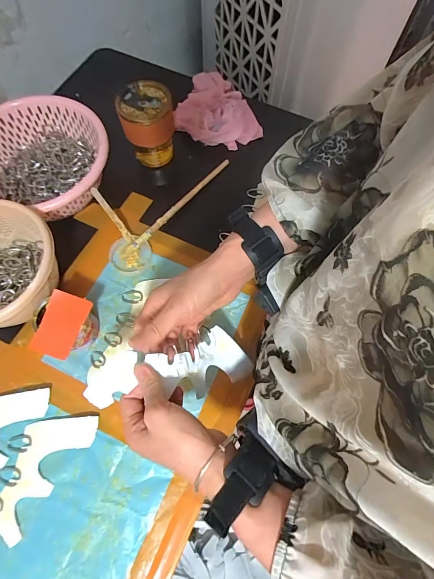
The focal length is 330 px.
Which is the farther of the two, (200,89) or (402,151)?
(200,89)

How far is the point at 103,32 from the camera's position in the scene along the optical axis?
703mm

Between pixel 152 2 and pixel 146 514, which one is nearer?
pixel 146 514

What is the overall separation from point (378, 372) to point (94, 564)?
416mm

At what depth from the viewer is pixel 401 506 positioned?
0.17 m

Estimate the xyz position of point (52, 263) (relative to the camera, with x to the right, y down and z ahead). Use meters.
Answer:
(-0.222, -0.035, 0.451)

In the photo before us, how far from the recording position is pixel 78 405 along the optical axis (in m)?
0.45

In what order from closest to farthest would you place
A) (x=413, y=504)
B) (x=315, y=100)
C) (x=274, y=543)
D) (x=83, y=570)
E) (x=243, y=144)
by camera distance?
(x=413, y=504) → (x=274, y=543) → (x=83, y=570) → (x=243, y=144) → (x=315, y=100)

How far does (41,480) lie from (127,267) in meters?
0.30

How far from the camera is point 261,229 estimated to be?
1.100 feet

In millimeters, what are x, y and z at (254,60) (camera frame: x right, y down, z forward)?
(89, -540, 789)

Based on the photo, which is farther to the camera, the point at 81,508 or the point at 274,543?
the point at 81,508

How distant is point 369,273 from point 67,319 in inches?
14.13

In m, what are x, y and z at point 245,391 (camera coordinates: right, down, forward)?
(0.040, 0.143, 0.467)

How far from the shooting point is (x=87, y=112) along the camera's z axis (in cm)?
54.0

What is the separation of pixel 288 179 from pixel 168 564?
1.503ft

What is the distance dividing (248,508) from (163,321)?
0.561 feet

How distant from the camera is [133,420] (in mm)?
316

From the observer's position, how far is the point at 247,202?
1.946 feet

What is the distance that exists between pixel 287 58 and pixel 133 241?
53.8 centimetres

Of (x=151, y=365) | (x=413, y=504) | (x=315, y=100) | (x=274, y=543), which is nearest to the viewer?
(x=413, y=504)

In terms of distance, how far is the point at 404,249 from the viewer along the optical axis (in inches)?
6.84

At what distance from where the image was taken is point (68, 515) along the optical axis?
1.343 ft
